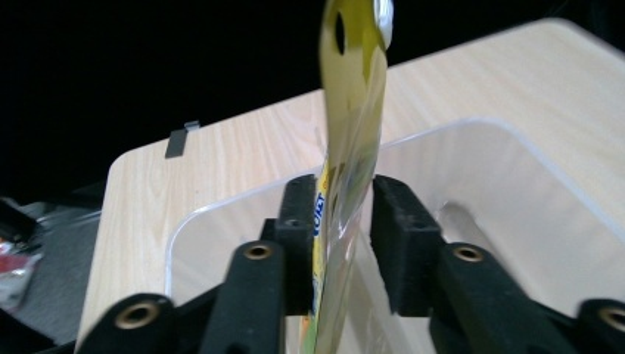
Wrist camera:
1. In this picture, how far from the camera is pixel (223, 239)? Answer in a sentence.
The z-distance from the camera to pixel (223, 239) is 0.23 m.
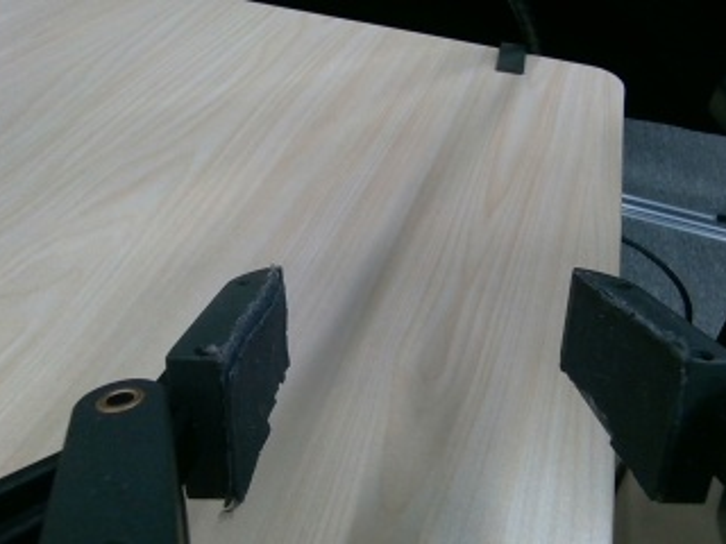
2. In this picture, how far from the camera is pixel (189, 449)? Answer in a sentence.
The z-distance from the camera to pixel (189, 449) is 0.07 m.
